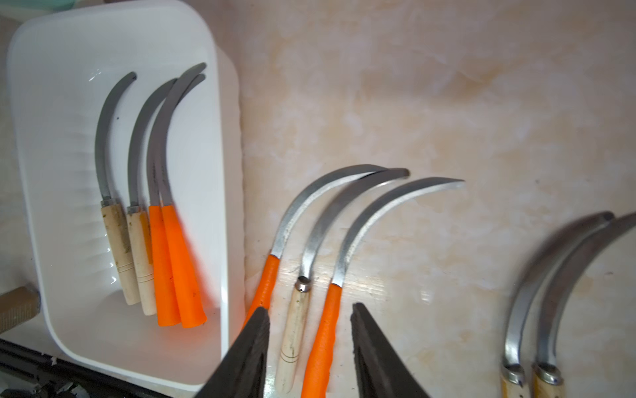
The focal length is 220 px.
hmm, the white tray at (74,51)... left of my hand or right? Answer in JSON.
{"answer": "left"}
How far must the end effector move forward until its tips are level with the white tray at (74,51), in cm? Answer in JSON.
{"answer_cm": 20.6}
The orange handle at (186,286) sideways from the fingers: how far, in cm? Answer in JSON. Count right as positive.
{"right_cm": -16.0}
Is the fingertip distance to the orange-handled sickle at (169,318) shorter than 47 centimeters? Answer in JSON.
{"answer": true}
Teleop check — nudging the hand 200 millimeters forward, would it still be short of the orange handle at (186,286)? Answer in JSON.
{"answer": false}
